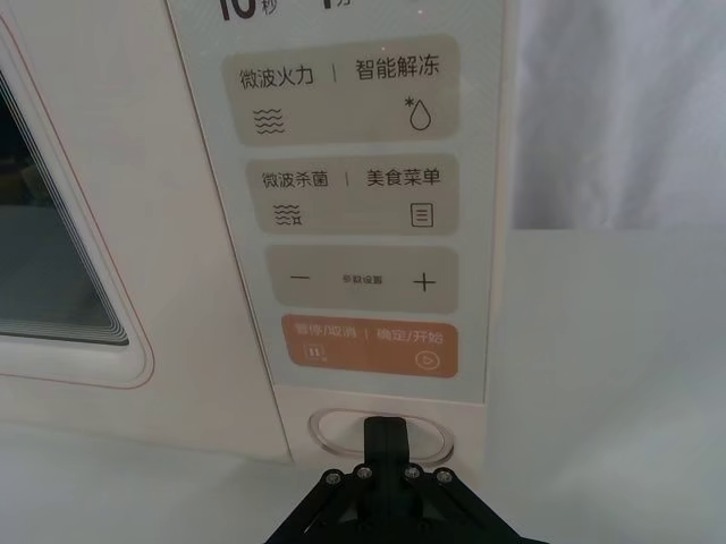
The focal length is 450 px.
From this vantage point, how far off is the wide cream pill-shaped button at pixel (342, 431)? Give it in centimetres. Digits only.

17.7

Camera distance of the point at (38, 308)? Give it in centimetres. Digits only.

19.2

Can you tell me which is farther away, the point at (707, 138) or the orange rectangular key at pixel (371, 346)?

point at (707, 138)

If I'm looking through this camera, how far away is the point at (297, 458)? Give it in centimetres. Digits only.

19.4

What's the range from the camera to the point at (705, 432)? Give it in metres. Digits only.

0.209

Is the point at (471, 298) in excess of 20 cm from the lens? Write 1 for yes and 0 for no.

0

